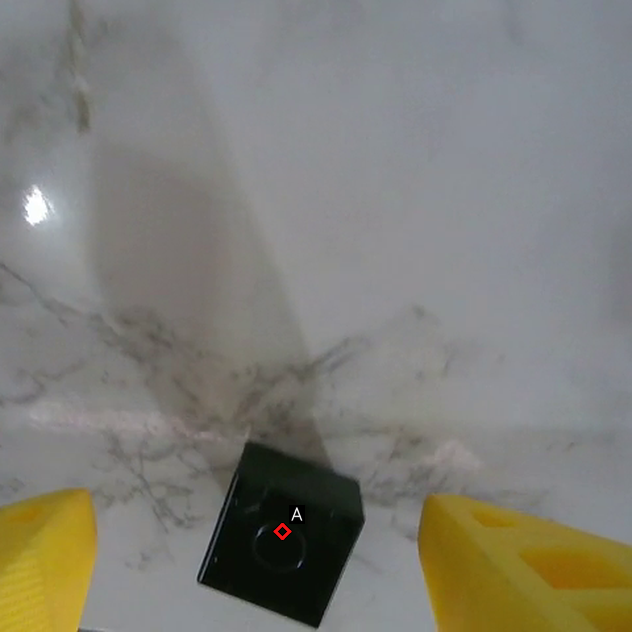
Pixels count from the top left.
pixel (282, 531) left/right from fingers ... right 0.2 inches
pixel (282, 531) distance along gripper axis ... 0.8 inches
